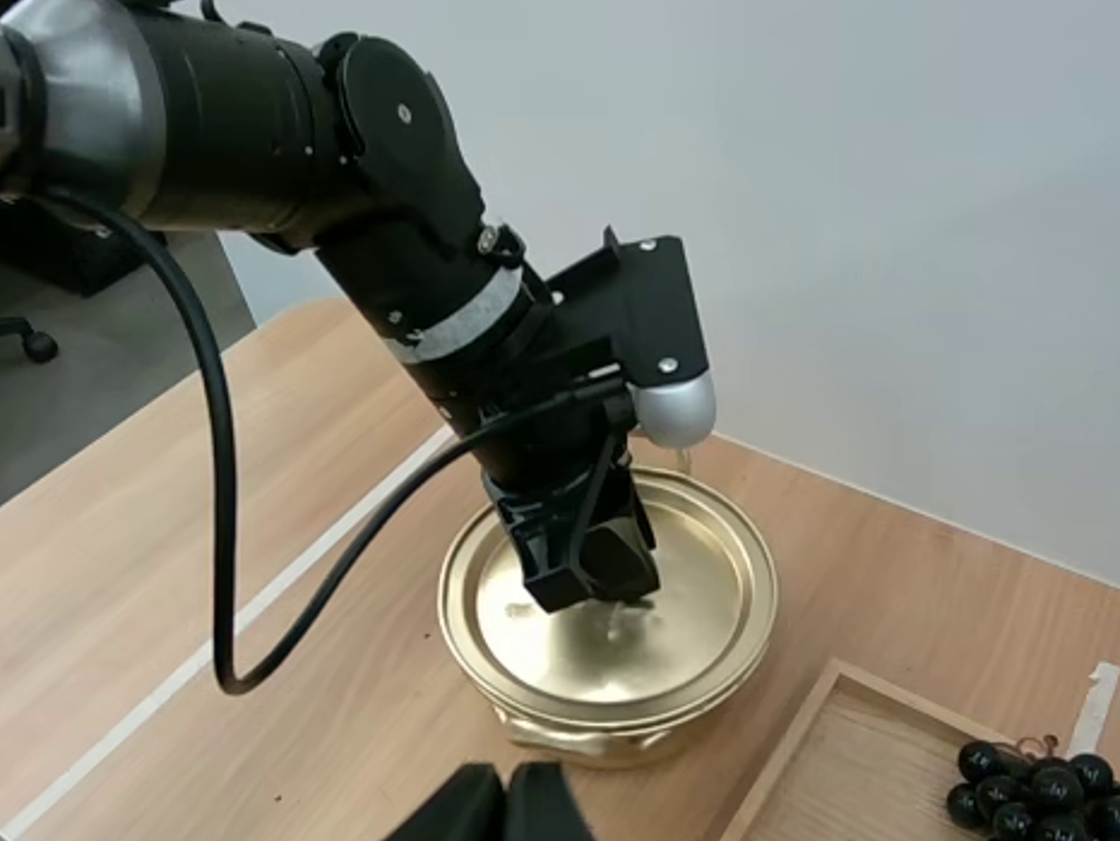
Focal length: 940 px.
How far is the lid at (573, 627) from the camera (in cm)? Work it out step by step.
Actual size ~ 16.3 cm
Endpoints: (457, 660), (775, 572)
Size in the image = sqrt((775 - 457)**2 + (660 - 572)**2) = 330 px
Depth = focal length * actual size / size in the image = 940 * 16.3 / 330 = 46.4 cm
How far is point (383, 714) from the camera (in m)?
0.511
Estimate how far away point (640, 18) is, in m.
0.472
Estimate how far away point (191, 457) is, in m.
0.659
